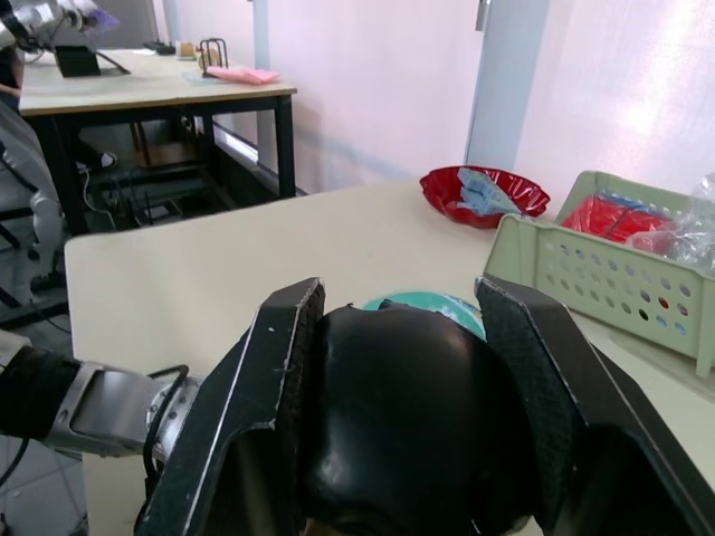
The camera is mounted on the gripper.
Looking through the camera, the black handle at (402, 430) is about 65 millimetres away.
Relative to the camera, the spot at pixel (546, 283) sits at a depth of 572 millimetres.
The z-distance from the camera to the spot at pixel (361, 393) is 68 millimetres.
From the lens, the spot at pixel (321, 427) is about 67 millimetres away.
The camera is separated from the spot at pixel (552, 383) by 62 millimetres.
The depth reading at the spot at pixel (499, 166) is 1031 millimetres.
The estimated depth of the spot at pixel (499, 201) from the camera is 756 millimetres.
